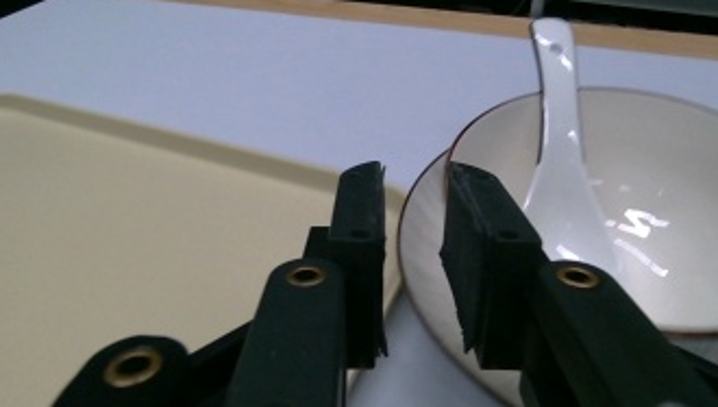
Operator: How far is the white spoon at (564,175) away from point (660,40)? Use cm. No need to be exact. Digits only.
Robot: 33
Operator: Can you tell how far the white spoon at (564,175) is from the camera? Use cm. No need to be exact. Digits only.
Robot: 19
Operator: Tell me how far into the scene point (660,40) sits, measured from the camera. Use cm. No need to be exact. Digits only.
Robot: 42
